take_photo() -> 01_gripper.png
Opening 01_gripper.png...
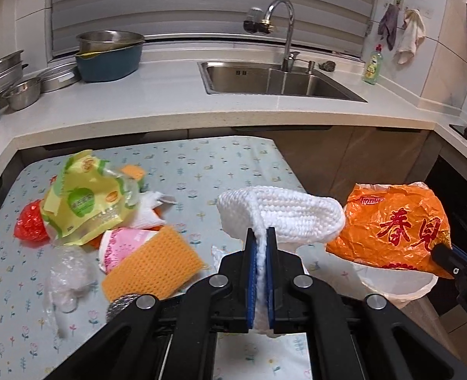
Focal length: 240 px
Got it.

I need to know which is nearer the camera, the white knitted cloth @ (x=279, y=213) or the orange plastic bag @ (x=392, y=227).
The white knitted cloth
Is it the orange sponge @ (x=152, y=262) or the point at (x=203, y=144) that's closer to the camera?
The orange sponge @ (x=152, y=262)
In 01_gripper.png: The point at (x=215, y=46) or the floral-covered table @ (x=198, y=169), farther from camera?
The point at (x=215, y=46)
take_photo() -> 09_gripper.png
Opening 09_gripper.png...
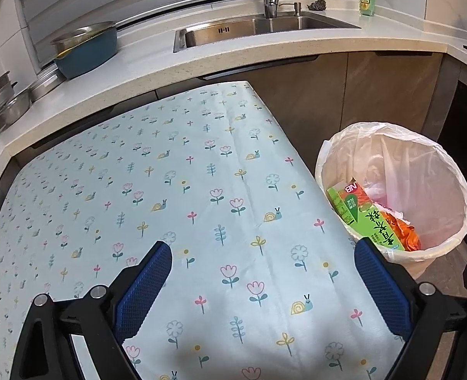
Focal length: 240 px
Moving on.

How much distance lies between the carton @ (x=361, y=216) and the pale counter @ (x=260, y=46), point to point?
40.7 centimetres
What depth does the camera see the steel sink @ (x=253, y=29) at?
81.8 centimetres
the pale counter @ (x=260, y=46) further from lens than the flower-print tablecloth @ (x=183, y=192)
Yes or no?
Yes
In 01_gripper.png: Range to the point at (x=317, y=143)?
67.7 centimetres
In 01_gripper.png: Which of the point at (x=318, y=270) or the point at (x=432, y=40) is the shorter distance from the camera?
The point at (x=318, y=270)
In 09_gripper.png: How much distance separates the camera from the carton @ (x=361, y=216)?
31.3 centimetres
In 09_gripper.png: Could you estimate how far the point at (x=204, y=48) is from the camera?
49.8 centimetres
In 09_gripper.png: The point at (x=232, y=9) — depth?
80.9 centimetres
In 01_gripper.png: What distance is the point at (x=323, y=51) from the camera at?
105.4 centimetres
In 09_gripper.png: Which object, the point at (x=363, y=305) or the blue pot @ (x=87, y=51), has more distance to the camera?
The blue pot @ (x=87, y=51)
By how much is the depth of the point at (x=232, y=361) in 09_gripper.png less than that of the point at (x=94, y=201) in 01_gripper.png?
13.6 centimetres
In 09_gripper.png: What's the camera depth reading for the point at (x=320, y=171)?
29.9 centimetres
